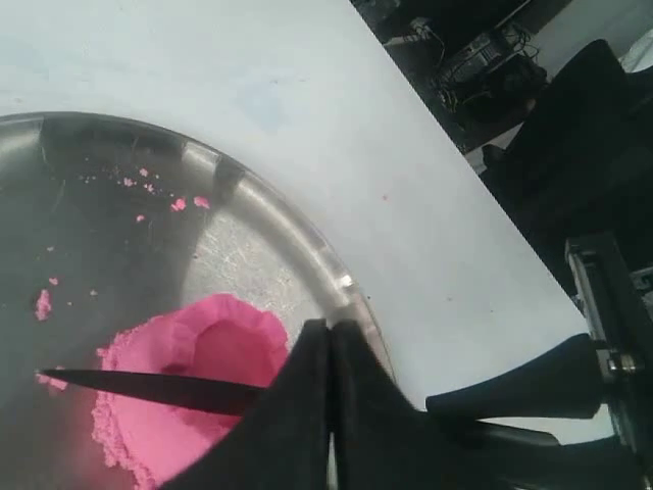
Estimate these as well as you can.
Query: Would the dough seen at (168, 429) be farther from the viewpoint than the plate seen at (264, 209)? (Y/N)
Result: N
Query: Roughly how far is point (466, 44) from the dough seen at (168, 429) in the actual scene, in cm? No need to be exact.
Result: I'd say 336 centimeters.
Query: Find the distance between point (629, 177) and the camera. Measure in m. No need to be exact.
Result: 0.82 meters or so.
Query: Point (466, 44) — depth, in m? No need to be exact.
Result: Its depth is about 3.18 meters.
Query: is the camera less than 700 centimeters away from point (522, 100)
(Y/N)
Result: Y
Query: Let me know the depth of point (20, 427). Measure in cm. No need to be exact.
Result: I'd estimate 17 centimeters.
